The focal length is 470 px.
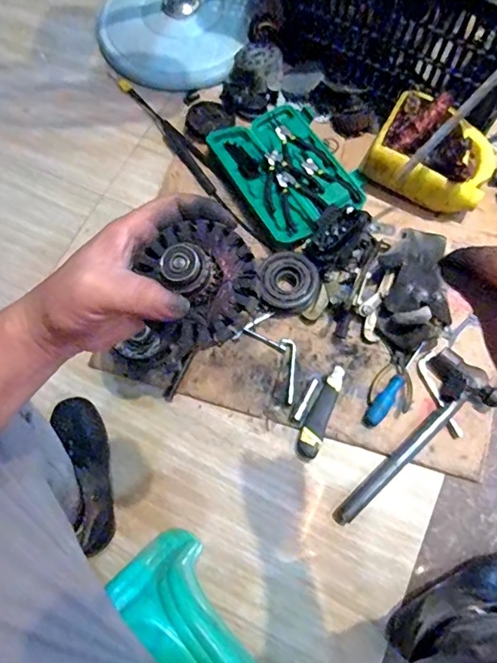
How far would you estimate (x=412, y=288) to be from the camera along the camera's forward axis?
2.821 ft

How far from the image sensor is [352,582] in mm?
738

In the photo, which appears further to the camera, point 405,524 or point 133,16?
point 133,16

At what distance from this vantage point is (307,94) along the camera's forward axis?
105.4cm

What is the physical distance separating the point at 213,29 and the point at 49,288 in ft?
3.431

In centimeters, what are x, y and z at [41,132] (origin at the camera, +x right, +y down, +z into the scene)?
(-47.2, -45.3, 107.8)

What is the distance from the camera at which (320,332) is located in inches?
33.94

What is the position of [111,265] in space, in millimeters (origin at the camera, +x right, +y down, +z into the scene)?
(-81, -39, 282)

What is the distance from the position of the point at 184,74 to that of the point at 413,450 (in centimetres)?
93.8

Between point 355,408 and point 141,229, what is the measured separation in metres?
0.604

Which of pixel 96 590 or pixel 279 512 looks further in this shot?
pixel 279 512

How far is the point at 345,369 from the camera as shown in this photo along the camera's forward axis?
835 millimetres

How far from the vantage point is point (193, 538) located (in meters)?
0.762

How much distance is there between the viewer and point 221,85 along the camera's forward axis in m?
1.074

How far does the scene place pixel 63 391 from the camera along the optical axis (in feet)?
2.700

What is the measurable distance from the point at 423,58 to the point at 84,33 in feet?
2.700

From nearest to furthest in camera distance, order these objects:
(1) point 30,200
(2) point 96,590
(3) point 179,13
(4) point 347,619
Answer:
(2) point 96,590, (4) point 347,619, (1) point 30,200, (3) point 179,13

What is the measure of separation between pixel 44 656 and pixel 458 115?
0.822 metres

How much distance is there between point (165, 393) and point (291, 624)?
415 millimetres

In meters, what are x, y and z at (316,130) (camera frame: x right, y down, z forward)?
(0.145, -0.426, 1.006)

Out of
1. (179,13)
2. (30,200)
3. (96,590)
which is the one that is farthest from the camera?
(179,13)

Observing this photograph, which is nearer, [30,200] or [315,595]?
[315,595]

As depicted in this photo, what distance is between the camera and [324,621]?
2.355 feet
